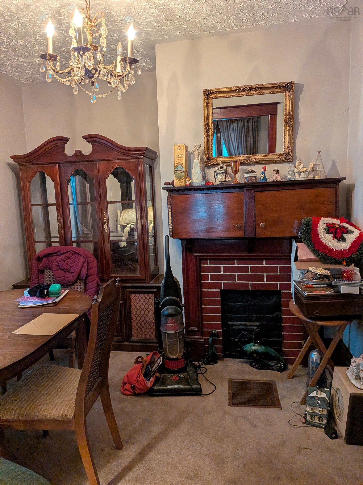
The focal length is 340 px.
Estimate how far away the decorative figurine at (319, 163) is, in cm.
233.7
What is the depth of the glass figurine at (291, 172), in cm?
238.2
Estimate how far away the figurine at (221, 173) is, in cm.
245.6
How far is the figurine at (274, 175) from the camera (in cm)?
240.1
